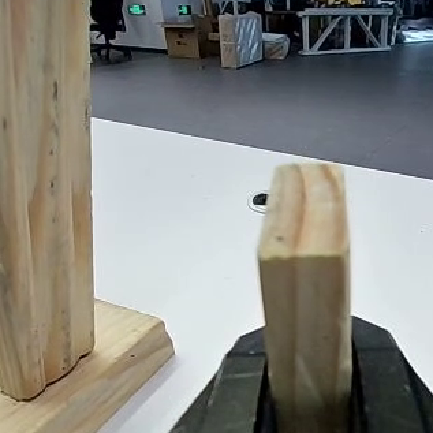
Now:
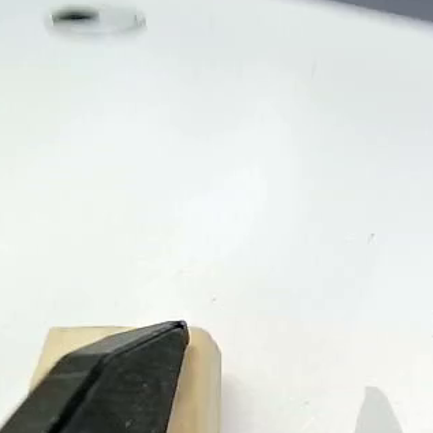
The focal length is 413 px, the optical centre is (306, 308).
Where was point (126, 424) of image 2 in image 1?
on the gripper
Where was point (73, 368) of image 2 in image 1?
on the gripper
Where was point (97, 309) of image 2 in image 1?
hidden
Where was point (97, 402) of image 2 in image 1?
on the gripper
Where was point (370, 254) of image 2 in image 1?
out of view
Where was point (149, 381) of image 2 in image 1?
on the gripper
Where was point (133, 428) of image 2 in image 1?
on the gripper
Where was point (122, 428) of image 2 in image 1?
on the gripper
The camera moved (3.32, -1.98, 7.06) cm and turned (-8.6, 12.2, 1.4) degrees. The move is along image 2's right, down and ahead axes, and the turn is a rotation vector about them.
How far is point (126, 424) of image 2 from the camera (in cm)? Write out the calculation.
In image 1: it moves with the camera, so can't triangulate
Depth ≈ 7.3 cm
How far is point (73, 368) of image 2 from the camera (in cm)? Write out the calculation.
In image 1: it moves with the camera, so can't triangulate
Depth ≈ 6.8 cm
